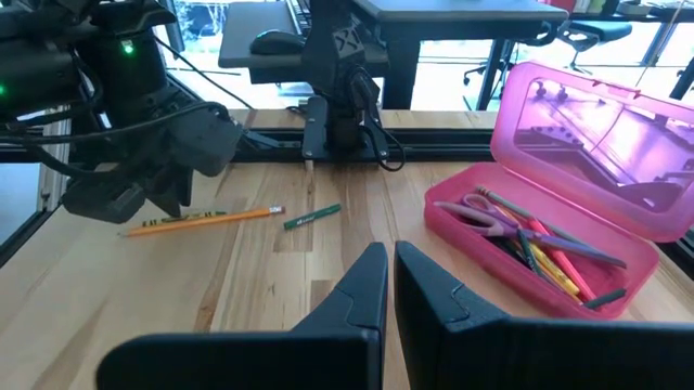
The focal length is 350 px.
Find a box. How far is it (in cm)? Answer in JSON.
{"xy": [593, 141], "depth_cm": 37.3}
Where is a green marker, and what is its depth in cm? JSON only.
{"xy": [293, 223], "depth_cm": 41.7}
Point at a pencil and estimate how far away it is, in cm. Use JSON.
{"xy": [169, 226], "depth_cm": 40.9}
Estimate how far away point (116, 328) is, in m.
0.309
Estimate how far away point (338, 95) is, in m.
0.465
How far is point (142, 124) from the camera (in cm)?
29.4
